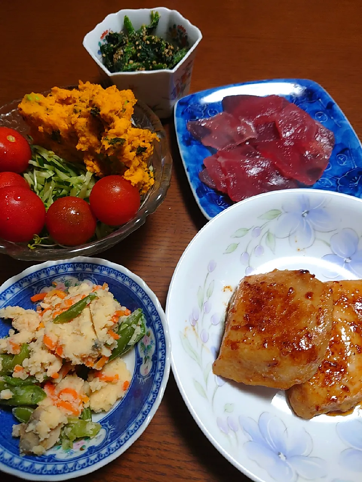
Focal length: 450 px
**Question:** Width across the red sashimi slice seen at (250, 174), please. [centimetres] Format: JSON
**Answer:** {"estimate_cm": 4.1}

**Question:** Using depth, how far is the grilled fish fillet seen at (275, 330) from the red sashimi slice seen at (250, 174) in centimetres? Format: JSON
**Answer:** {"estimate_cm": 13.8}

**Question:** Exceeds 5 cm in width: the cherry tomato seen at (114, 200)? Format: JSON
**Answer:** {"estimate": false}

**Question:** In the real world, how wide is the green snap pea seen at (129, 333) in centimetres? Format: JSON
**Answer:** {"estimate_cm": 1.5}

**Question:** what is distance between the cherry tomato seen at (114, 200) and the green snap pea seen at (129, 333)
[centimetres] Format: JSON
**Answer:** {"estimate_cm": 8.8}

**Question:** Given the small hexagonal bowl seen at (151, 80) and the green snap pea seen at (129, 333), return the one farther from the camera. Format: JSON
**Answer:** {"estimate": "small hexagonal bowl"}

